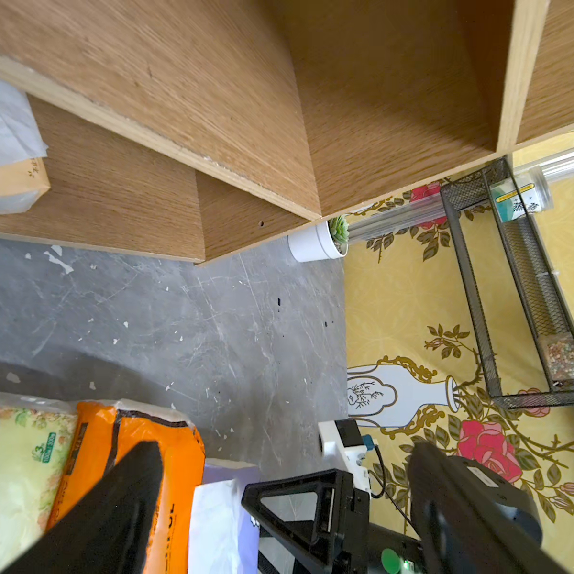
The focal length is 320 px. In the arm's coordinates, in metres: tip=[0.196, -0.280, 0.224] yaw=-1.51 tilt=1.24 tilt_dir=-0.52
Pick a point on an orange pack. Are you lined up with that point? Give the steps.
Orange pack: pixel (116, 425)
Going straight down, the gripper lands at: (24, 452)
Gap right in the image ≈ 0.040 m
Gap up in the image ≈ 0.014 m
Image right, in the arm's axes = (cos(yaw), sin(yaw)) = (cos(-1.51), sin(-1.51)) = (0.061, -0.998)
Image up, in the arm's axes = (-sin(yaw), cos(yaw)) = (0.998, 0.061)
Move = gap right × image right + gap up × image up = 0.040 × (0.061, -0.998) + 0.014 × (0.998, 0.061) = (0.016, -0.039) m
New position = tip + move = (0.196, -0.280) + (0.016, -0.039) = (0.212, -0.319) m
Length of the move = √(0.016² + (-0.039)²) = 0.042 m
Lined up (within 0.02 m)? 0.042 ≥ 0.02, so no
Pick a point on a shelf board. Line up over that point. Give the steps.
Shelf board: pixel (177, 72)
Going straight down, the gripper lands at: (24, 452)
Gap right in the image ≈ -0.028 m (measured in the arm's xy plane; from this camera angle, the point appears right of the landing spot)
Gap up in the image ≈ 0.168 m
Image right, in the arm's axes = (cos(yaw), sin(yaw)) = (cos(-1.51), sin(-1.51)) = (0.061, -0.998)
Image up, in the arm's axes = (-sin(yaw), cos(yaw)) = (0.998, 0.061)
Move = gap right × image right + gap up × image up = -0.028 × (0.061, -0.998) + 0.168 × (0.998, 0.061) = (0.166, 0.038) m
New position = tip + move = (0.196, -0.280) + (0.166, 0.038) = (0.362, -0.242) m
Length of the move = √(0.166² + 0.038²) = 0.170 m
Lined up already (within 0.02 m)? 0.170 ≥ 0.02, so no
